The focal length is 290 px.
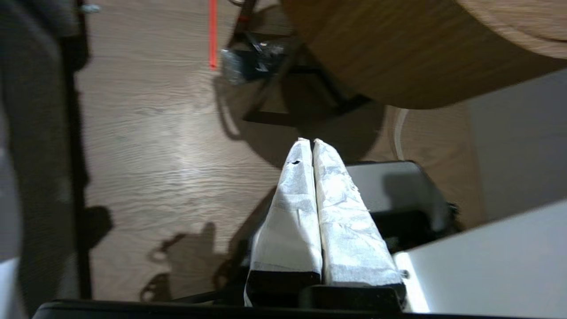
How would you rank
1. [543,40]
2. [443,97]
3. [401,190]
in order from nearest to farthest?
1. [543,40]
2. [443,97]
3. [401,190]

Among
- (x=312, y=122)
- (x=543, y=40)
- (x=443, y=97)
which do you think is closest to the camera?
(x=543, y=40)

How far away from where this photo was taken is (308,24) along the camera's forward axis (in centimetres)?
29.8

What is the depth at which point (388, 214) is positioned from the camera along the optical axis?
0.57 m

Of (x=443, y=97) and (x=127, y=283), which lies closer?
(x=443, y=97)

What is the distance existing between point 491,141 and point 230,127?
831 millimetres

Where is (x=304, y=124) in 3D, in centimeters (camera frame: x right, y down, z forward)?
(5.9, -11.1, 81.6)

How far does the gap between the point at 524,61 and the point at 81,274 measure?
2.590 feet

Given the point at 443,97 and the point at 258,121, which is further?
the point at 258,121

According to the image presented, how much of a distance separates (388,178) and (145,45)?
0.64 metres

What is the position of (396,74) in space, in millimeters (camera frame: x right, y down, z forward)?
(113, -90, 288)

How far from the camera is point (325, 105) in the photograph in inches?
33.34

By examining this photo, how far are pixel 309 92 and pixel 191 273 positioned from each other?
573 mm

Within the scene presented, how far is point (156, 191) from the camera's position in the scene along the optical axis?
2.187 feet

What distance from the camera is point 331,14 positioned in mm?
268

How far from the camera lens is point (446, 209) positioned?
0.61 meters

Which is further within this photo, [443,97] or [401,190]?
[401,190]

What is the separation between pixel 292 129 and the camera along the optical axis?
2.627 feet

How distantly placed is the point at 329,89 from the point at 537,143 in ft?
1.98

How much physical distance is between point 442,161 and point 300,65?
572 mm

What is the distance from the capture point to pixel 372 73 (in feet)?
0.98

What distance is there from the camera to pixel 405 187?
591mm

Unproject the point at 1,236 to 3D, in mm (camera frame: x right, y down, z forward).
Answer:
(-277, 72, 281)
